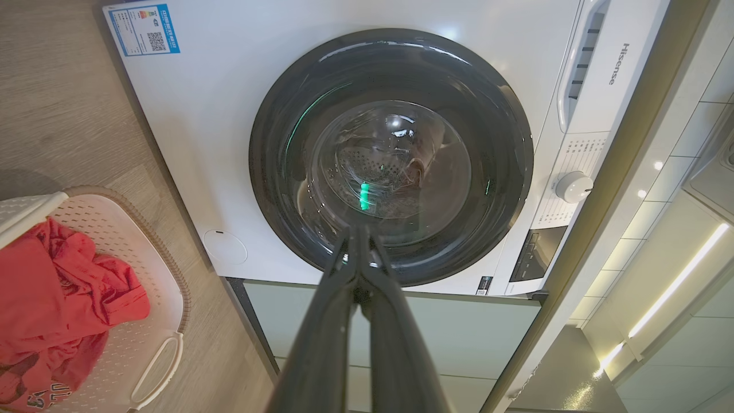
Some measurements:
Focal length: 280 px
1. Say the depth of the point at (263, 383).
109.0 cm.
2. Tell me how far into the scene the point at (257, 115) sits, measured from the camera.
44.6 cm.
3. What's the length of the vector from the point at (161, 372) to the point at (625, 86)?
78.5 cm.
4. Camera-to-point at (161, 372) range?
40.1 cm.
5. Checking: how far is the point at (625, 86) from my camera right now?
37.5 cm.
